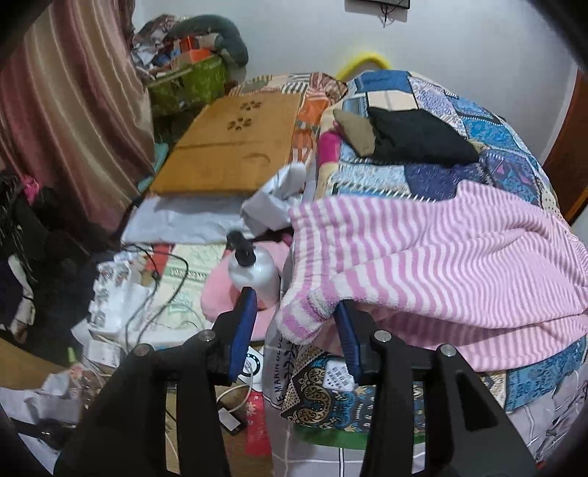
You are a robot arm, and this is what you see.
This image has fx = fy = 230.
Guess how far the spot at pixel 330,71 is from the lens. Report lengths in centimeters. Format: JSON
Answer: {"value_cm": 127.2}
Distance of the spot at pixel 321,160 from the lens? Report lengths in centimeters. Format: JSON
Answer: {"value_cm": 42.8}
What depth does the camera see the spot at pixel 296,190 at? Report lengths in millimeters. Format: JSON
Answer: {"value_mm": 438}
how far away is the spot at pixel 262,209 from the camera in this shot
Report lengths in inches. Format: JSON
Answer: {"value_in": 16.0}
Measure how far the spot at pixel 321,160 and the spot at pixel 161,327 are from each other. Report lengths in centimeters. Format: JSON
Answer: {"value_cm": 46.7}
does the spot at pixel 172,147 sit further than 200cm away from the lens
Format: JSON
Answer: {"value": false}
